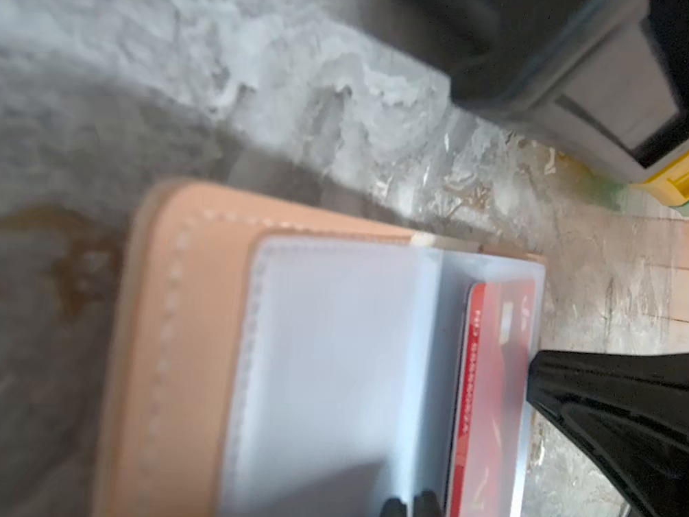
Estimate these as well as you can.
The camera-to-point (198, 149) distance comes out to seven centimetres.
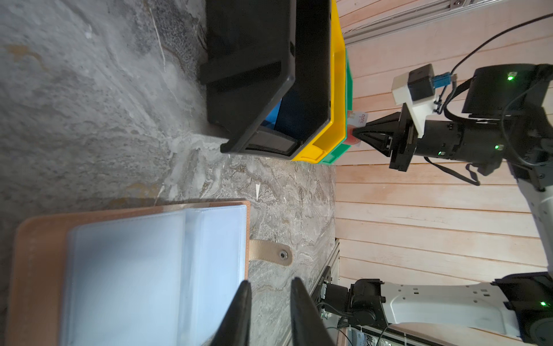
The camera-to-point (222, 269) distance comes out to seventeen centimetres.
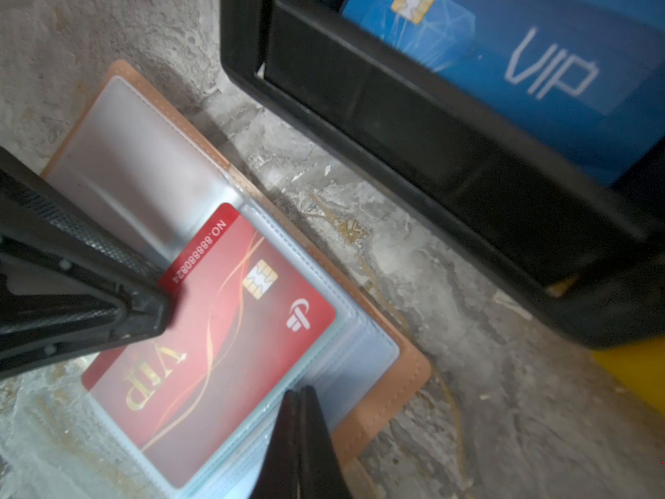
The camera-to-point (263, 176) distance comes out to eleven centimetres.
